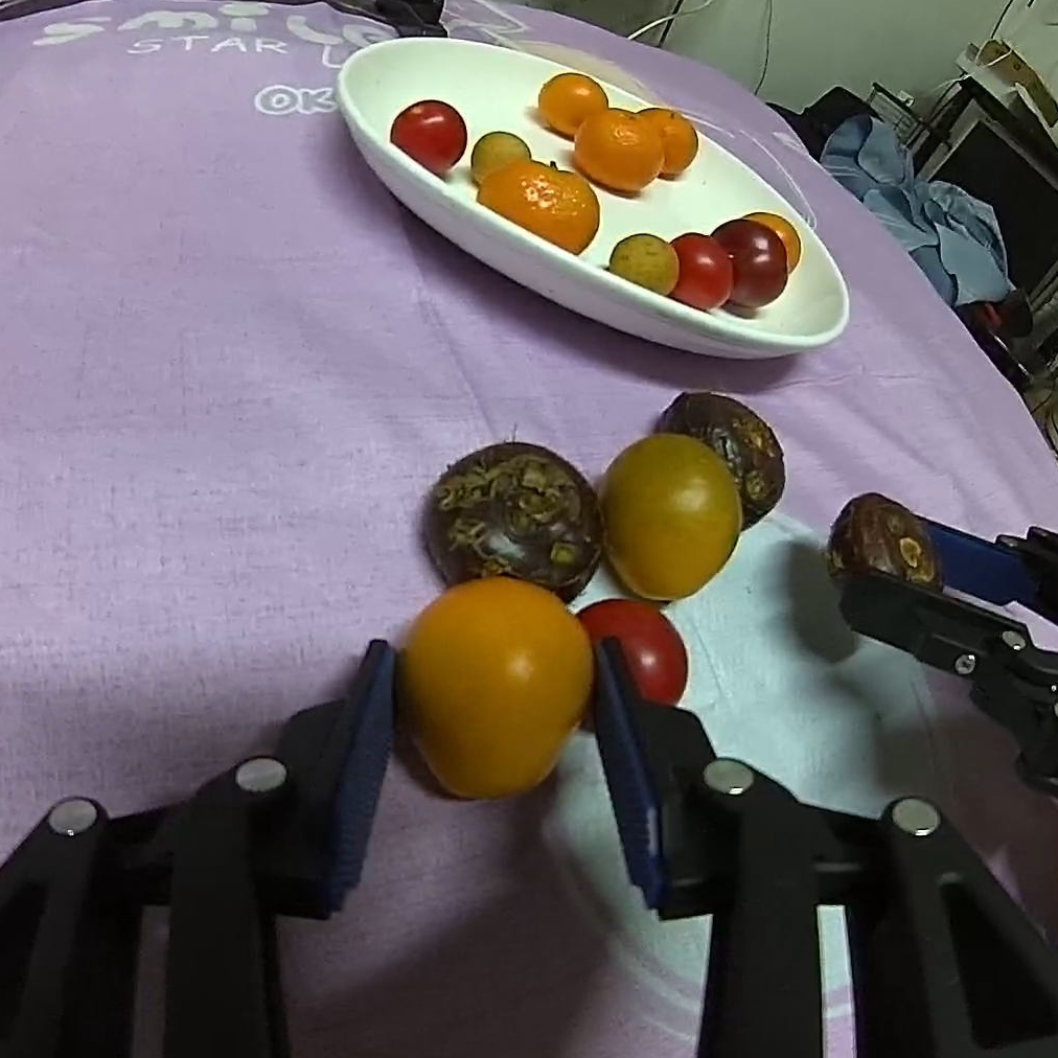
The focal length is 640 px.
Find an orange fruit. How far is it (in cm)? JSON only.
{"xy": [493, 666], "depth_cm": 10.0}
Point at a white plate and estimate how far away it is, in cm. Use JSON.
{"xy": [493, 86], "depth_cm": 29.8}
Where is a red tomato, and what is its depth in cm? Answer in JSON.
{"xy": [657, 657], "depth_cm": 12.3}
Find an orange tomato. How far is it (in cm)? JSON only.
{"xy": [616, 146], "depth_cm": 26.3}
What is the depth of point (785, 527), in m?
0.195
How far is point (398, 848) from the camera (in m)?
0.105
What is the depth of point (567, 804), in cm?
12.1
